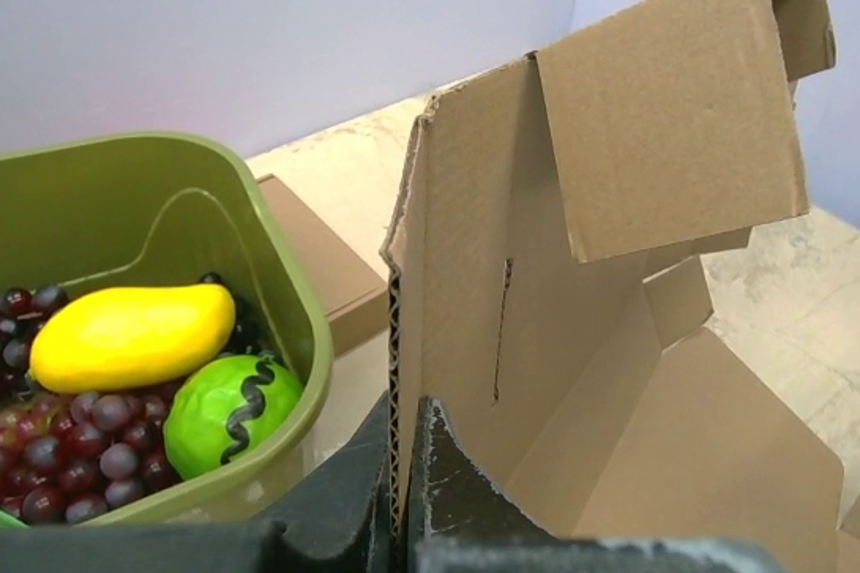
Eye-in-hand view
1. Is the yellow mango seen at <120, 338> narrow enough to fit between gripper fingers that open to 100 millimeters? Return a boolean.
True
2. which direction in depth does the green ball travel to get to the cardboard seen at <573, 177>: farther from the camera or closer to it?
Closer.
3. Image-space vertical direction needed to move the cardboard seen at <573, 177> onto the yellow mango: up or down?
Down.
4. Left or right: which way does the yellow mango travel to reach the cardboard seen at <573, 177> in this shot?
Right.
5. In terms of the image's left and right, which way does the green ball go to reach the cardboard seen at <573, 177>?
Right.
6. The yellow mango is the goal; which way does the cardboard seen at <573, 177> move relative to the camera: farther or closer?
Farther.
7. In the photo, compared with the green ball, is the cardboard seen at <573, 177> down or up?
Up.
